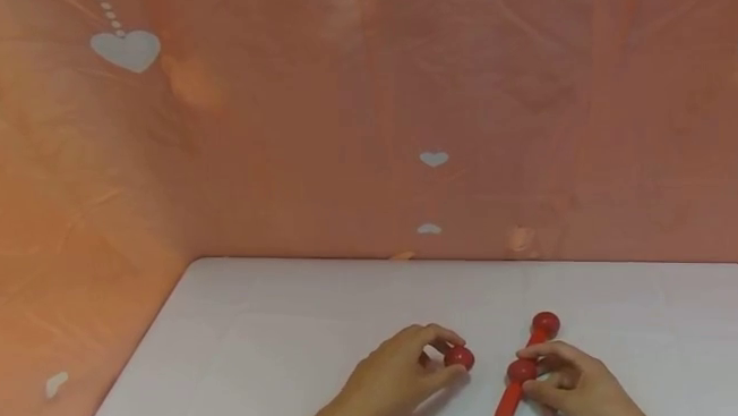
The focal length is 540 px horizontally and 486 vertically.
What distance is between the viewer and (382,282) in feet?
2.511

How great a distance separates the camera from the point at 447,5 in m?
0.465

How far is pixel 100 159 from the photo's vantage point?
62.5cm

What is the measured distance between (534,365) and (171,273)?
0.508 m

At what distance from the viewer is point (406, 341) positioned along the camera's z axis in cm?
53.9

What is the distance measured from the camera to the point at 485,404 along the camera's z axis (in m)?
0.584

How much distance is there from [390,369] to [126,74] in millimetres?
409

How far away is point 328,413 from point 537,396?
0.224 m

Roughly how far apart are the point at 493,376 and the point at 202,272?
0.450m

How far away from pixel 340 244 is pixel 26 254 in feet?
1.126

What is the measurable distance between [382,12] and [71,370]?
20.74 inches

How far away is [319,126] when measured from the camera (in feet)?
1.948

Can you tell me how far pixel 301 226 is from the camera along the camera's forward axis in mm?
739

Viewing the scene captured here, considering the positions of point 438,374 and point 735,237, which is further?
point 735,237

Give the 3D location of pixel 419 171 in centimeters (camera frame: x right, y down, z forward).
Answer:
(5.8, -4.7, 61.6)

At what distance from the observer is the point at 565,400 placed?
1.667 feet

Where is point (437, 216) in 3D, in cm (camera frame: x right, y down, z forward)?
(8.7, 1.2, 67.8)

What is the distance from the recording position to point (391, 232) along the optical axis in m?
0.725

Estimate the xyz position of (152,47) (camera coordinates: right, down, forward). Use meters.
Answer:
(-0.201, -0.168, 0.563)
